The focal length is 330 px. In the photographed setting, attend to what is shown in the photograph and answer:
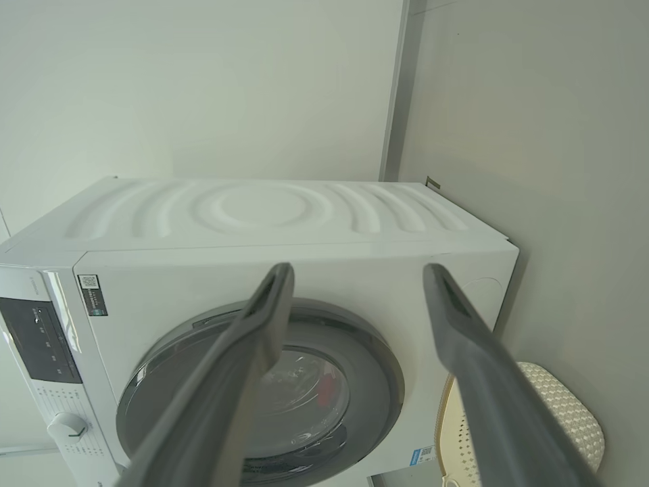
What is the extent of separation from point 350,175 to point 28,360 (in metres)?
0.84

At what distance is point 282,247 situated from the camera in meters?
0.52

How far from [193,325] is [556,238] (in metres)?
0.57

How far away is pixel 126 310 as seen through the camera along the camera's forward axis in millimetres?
457

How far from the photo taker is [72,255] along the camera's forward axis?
449 mm

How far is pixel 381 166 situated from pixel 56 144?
2.833 feet

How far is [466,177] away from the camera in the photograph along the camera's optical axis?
74.5 centimetres

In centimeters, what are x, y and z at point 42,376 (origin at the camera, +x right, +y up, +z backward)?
(-40.5, -19.1, -47.6)

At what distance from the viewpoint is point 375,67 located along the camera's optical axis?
936mm

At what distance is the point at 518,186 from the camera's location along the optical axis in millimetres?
588

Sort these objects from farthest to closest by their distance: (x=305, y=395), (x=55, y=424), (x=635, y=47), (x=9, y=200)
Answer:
(x=9, y=200)
(x=305, y=395)
(x=55, y=424)
(x=635, y=47)

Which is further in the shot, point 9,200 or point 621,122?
point 9,200

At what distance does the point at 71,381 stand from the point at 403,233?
22.23 inches

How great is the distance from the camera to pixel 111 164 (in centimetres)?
90.8

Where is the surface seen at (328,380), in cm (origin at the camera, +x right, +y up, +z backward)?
(0.8, -26.6, -62.8)

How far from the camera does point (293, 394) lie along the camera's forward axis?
0.67 m

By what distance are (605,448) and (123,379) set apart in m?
0.69

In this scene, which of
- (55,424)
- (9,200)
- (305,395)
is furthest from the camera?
(9,200)

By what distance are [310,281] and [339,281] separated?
0.04 metres

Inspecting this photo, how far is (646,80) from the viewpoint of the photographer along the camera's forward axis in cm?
38.1

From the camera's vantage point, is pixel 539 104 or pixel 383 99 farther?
pixel 383 99

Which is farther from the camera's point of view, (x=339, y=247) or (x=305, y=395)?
(x=305, y=395)

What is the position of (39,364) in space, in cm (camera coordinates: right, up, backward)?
(-40.0, -17.1, -46.6)
